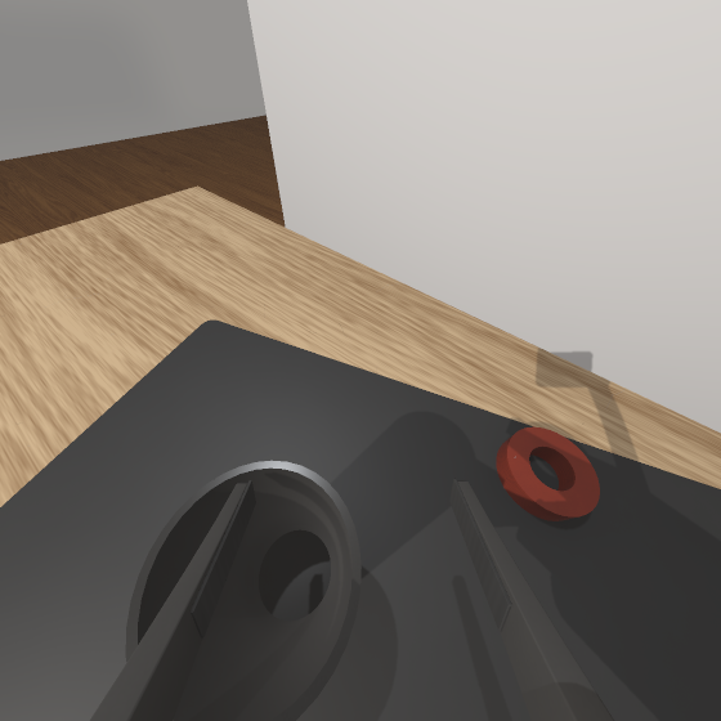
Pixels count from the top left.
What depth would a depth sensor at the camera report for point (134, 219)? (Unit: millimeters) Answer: Point (134, 219) is at a depth of 434 millimeters.
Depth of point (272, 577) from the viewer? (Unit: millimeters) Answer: Along the camera's viewing axis, point (272, 577) is 164 millimeters out.
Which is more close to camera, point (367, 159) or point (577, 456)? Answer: Comparing point (367, 159) with point (577, 456), the nearer to the camera is point (577, 456).
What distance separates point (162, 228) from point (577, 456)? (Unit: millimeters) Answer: Measured point to point, point (162, 228) and point (577, 456) are 593 millimeters apart.
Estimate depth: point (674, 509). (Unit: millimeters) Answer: Point (674, 509) sits 203 millimeters from the camera.
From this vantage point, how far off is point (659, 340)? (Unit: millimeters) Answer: The distance between the camera and point (659, 340) comes out to 398 millimeters.
